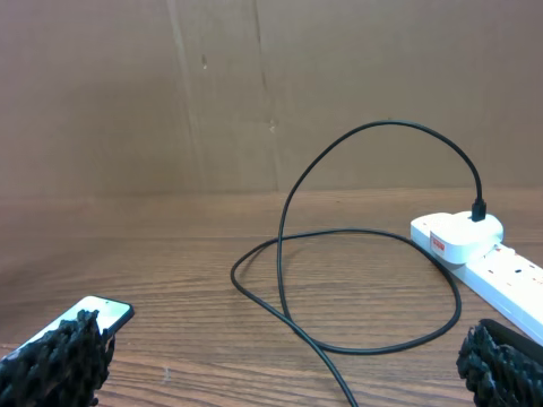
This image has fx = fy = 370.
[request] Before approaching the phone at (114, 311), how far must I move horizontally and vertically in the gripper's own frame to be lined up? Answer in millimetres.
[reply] The gripper should go 195 millimetres to the left and 199 millimetres down.
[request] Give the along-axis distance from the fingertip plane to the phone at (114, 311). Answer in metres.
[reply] Still 0.235 metres.
